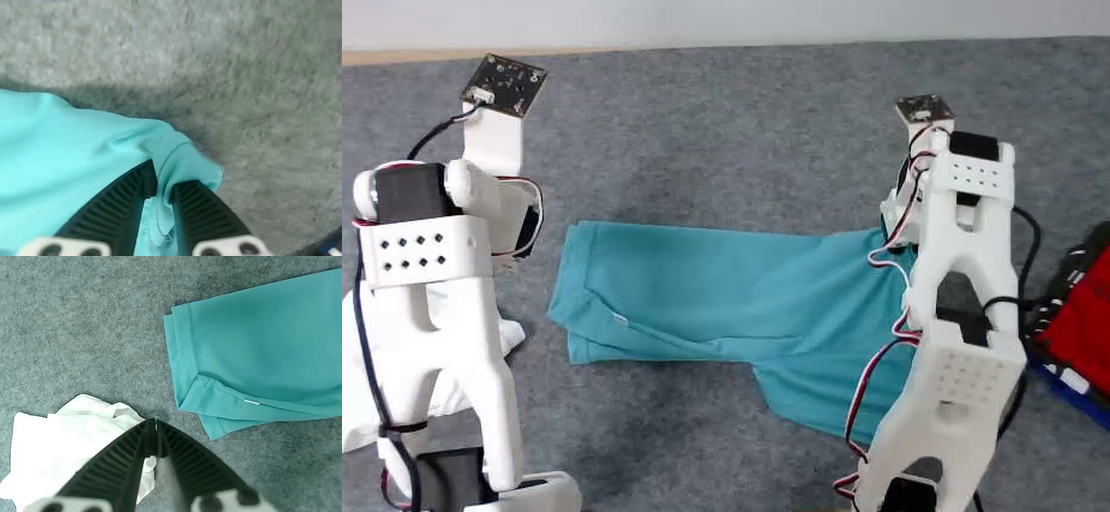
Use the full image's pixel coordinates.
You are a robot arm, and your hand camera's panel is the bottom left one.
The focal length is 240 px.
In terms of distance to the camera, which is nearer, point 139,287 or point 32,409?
point 139,287

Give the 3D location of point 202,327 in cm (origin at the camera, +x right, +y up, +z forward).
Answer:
(3.3, 6.0, 25.3)

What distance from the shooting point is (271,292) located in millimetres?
242

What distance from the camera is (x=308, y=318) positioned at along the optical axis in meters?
0.240

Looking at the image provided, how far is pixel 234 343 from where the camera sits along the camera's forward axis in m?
0.250

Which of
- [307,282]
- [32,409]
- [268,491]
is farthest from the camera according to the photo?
[32,409]

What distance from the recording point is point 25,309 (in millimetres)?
273

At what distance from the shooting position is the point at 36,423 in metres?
0.279

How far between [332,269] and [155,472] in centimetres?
27.7

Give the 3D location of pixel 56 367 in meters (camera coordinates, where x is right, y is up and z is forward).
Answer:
(-0.130, 0.019, 0.276)

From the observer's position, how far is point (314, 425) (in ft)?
0.819

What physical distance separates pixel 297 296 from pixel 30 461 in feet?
1.099

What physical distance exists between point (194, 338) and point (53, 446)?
0.189m

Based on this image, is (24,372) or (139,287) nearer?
(139,287)

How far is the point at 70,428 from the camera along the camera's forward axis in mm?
254

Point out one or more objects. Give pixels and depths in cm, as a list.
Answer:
- white shirt (64, 447): 25.3 cm

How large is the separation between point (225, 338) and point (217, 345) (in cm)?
1.1

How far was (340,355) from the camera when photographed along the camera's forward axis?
0.239 meters
